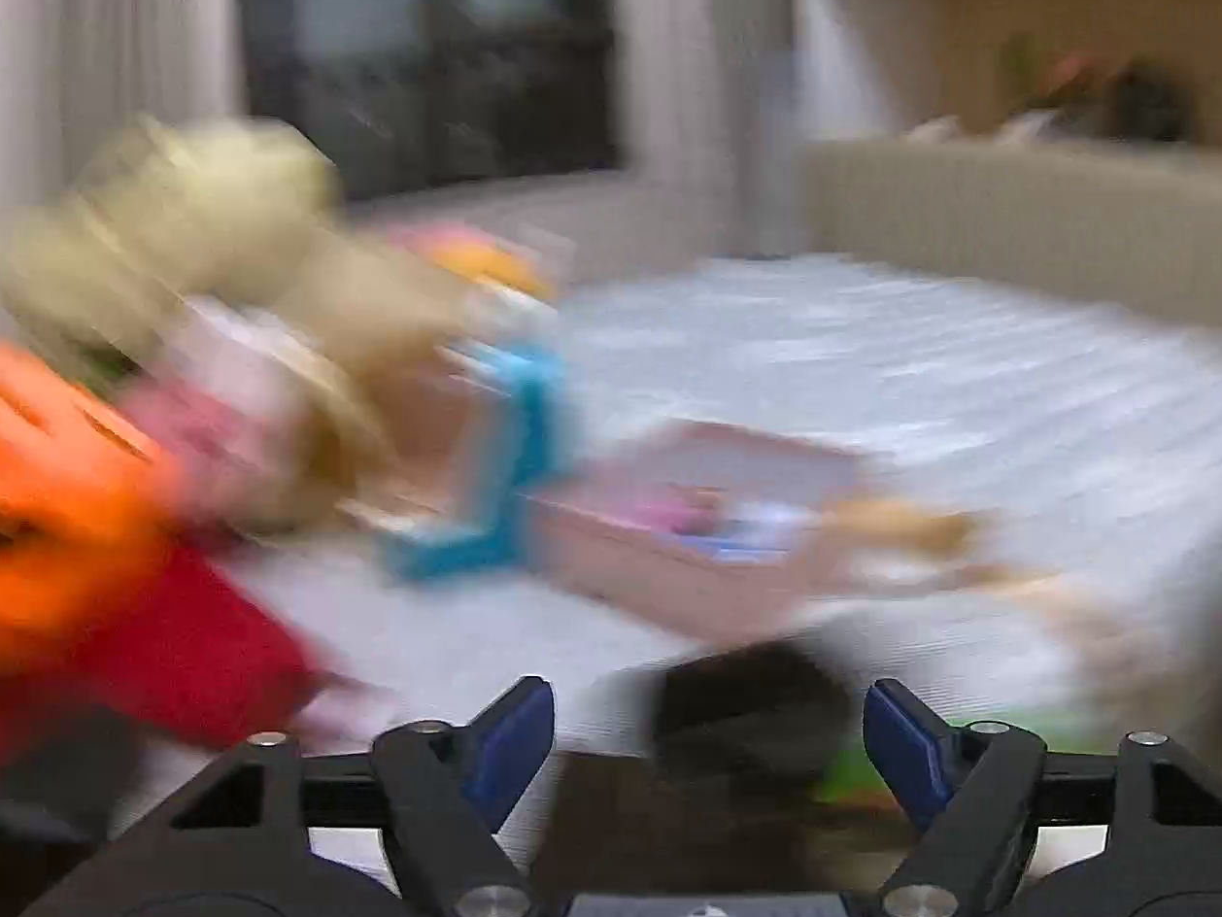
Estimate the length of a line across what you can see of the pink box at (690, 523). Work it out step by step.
True span: about 22.7 cm
Edge pixels: (548, 488), (841, 562)
Span in the image = sqrt((841 - 548)^2 + (562 - 488)^2) = 302 px
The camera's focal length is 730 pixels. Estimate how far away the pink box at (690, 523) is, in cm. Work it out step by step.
Depth = focal length * true span / span in the image = 730 * 22.7 / 302 = 54.9 cm
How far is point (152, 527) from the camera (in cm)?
46.2
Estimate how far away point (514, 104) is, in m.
2.23
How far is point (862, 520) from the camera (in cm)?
50.1
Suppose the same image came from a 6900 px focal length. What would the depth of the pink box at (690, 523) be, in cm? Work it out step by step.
Depth = focal length * true span / span in the image = 6900 * 22.7 / 302 = 518.6 cm
